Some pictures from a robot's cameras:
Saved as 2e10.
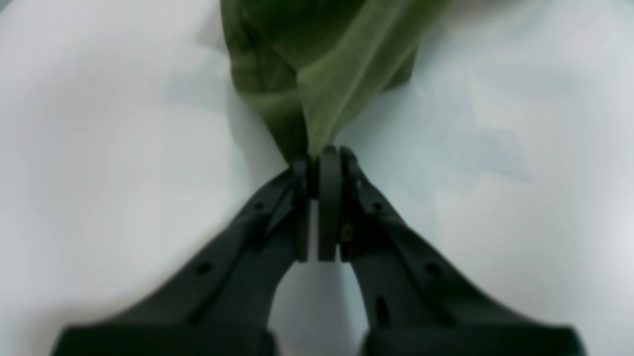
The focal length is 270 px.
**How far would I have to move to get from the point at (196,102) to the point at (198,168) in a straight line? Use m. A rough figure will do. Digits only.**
0.05

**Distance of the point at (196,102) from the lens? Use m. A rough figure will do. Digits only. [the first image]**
0.16

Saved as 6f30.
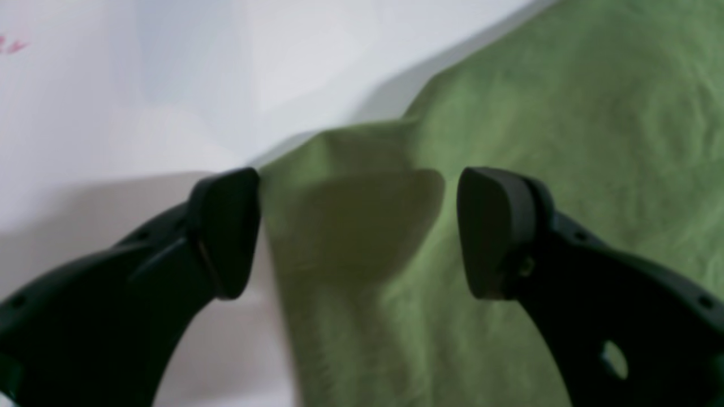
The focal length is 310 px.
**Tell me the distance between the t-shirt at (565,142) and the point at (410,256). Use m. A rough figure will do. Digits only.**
0.09

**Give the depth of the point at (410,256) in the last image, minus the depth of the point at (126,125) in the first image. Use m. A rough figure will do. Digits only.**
-0.03

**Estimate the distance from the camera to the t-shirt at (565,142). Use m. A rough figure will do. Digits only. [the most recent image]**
0.14

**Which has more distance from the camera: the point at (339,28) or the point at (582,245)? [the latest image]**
point at (339,28)

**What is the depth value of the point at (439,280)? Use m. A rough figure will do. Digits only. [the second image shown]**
0.14

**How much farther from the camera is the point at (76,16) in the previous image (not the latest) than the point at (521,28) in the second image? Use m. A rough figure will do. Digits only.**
0.10

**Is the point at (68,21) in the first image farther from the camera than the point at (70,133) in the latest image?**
yes

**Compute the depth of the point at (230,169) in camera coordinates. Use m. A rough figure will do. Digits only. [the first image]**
0.14

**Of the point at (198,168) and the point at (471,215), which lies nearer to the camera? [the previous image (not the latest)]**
point at (471,215)

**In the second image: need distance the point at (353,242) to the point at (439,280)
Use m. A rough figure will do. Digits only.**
0.04

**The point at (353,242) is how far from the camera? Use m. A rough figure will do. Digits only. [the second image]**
0.13

